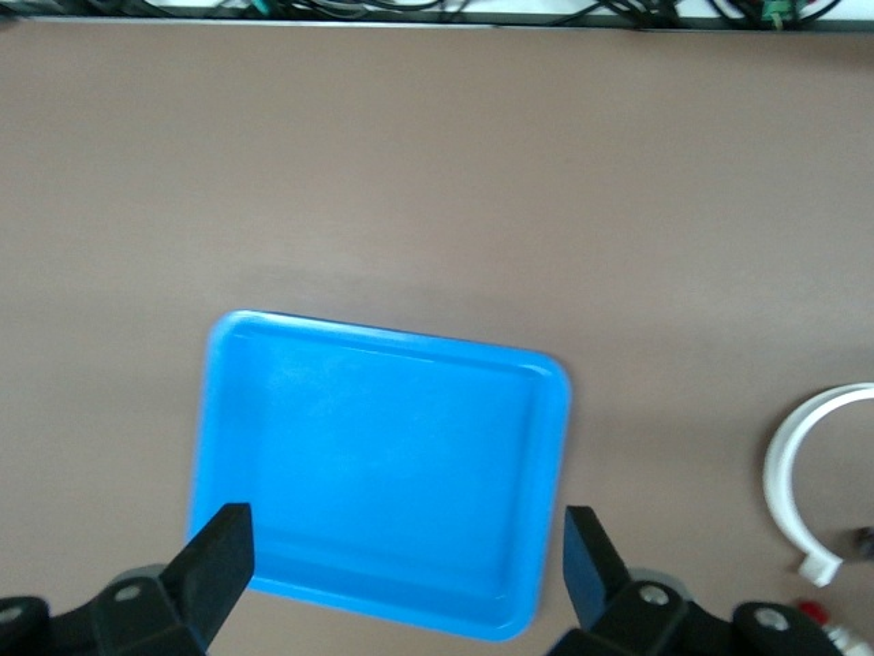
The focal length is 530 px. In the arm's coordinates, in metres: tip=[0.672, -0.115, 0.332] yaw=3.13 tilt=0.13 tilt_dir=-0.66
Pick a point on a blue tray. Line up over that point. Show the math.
Blue tray: pixel (392, 458)
Spot straight below the gripper: (469, 397)
Error right in the picture ≈ -0.075 m
Error up in the picture ≈ -0.058 m
Picture right, in the arm's axes = (cos(yaw), sin(yaw)) = (cos(3.13), sin(3.13)) = (-1.000, 0.012)
Picture up, in the arm's axes = (-sin(yaw), cos(yaw)) = (-0.012, -1.000)
Move = error right · picture right + error up · picture up = -0.075 · (-1.000, 0.012) + (-0.058) · (-0.012, -1.000) = (0.076, 0.057) m
Target = tip + move = (0.672, -0.115) + (0.076, 0.057) = (0.748, -0.058) m
Distance to move = √(0.076² + 0.057²) = 0.095 m
Lined up before moving (within 0.02 m)? 0.095 ≥ 0.02, so no
